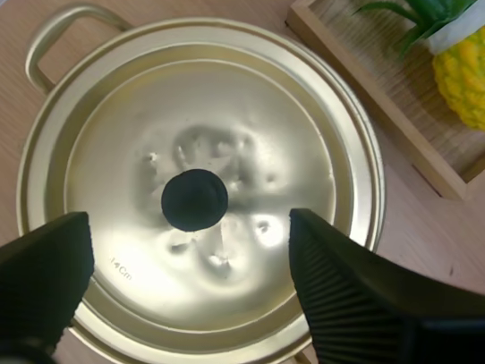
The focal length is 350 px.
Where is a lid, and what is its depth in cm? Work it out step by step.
Location: (208, 96)
Opposite edges: (17, 190), (384, 190)
Apparent size = 384 - 17 = 367 px
Actual size ≈ 17.3 cm
Depth = focal length * actual size / apparent size = 350 * 17.3 / 367 = 16.5 cm
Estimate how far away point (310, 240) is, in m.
0.099
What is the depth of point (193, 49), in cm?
16.9
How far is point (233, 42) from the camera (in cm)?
16.6
